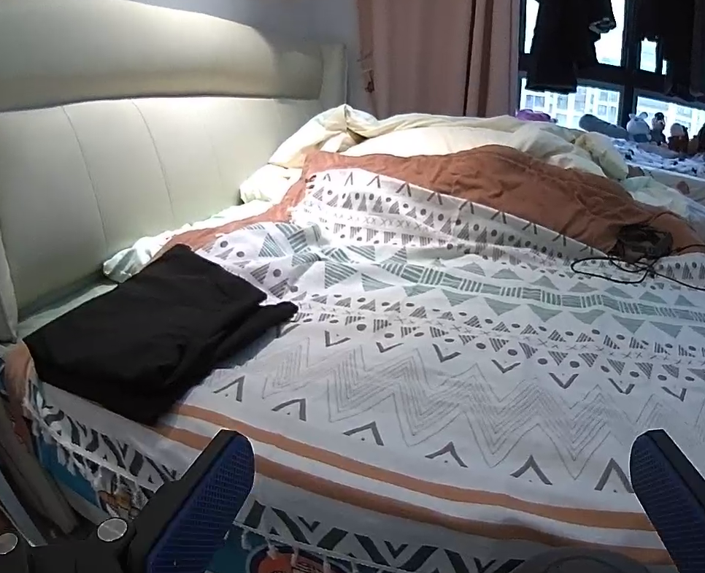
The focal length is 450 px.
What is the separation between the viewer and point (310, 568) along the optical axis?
423mm

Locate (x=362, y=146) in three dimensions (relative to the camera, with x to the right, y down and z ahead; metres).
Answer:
(0.022, -0.461, 1.435)

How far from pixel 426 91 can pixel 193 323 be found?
1.697 meters

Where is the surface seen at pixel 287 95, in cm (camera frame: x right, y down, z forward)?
(-28.9, -76.8, 169.7)

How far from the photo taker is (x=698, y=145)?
200.6 cm

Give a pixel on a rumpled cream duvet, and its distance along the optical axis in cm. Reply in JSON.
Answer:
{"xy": [458, 138], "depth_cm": 126.1}

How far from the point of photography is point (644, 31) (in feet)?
6.066

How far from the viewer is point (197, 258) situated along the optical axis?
30.05 inches

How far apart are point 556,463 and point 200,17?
4.756 feet

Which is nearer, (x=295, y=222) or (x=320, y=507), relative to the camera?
(x=320, y=507)

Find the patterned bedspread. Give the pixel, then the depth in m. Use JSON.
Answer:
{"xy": [509, 364], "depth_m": 0.565}

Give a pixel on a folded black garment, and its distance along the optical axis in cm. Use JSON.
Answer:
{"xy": [152, 328], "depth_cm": 56.2}

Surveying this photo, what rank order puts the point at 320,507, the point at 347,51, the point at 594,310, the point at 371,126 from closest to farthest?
1. the point at 320,507
2. the point at 594,310
3. the point at 371,126
4. the point at 347,51

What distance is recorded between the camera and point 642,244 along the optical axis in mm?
1007

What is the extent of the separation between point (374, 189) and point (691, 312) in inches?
32.04

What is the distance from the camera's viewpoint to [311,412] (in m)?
0.460

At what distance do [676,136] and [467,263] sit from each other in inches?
91.92

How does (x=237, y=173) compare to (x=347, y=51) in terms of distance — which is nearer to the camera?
(x=237, y=173)

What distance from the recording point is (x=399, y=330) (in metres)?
0.687

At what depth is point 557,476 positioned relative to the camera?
0.367m
